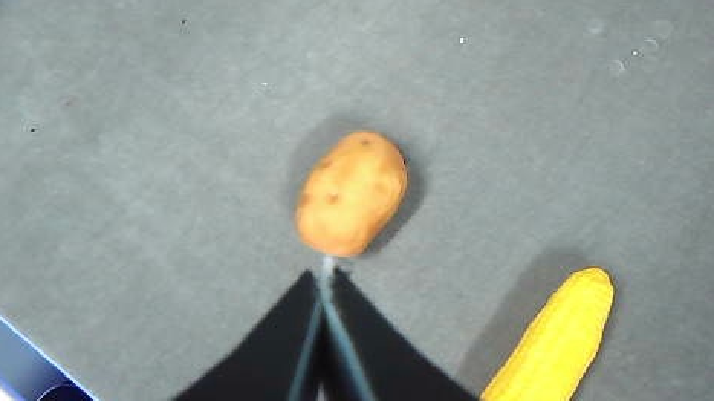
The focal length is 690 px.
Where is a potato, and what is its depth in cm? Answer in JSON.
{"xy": [352, 193], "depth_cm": 44.2}
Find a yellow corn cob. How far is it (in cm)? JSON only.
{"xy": [532, 389], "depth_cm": 40.3}
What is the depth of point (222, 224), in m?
0.495
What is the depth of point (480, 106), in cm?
52.4
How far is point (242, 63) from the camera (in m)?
0.544
